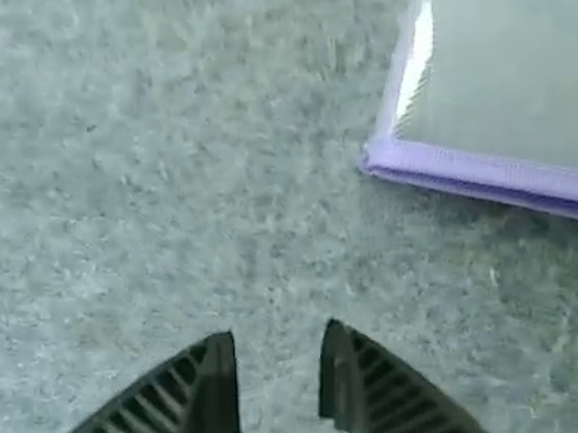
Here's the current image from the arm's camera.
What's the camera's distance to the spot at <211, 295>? 9.5 inches or so.
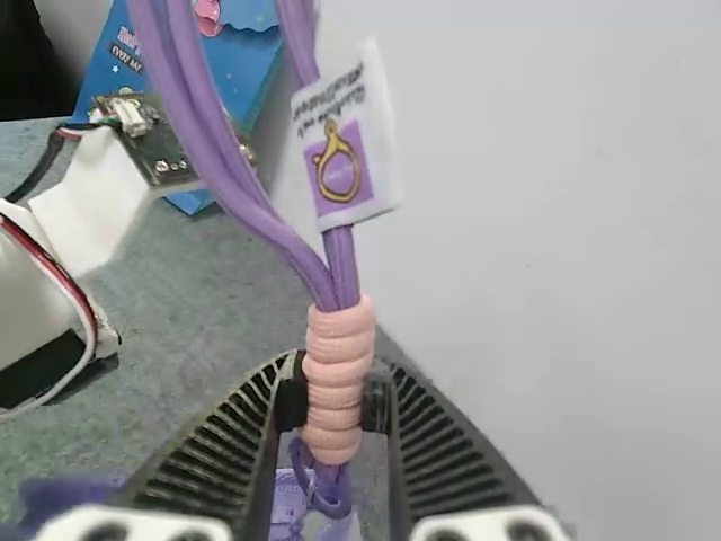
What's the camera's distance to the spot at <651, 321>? 14.7 inches or so.
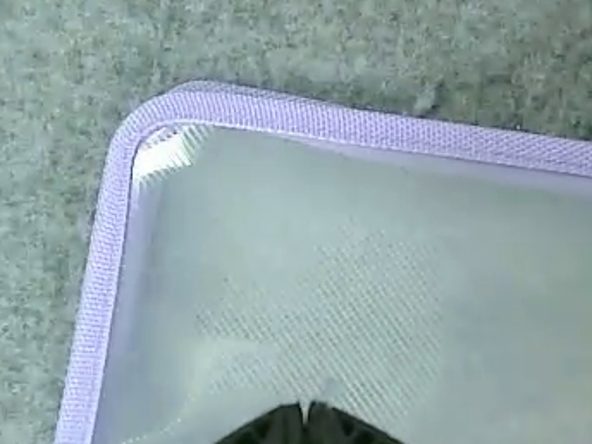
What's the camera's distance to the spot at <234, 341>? 8.2 inches or so.
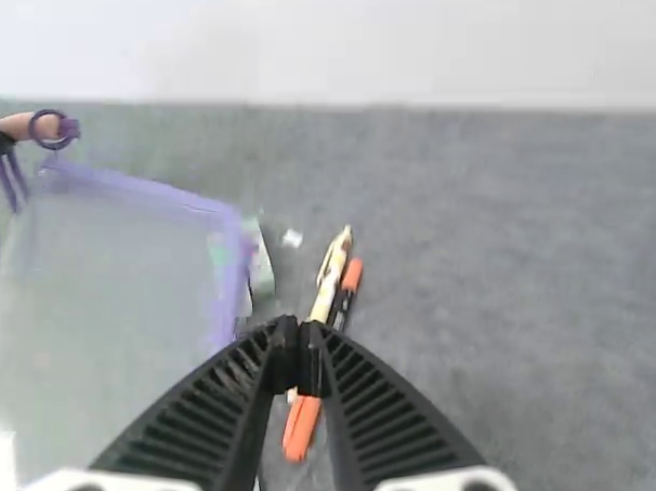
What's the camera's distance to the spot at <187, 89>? 18.8 inches or so.
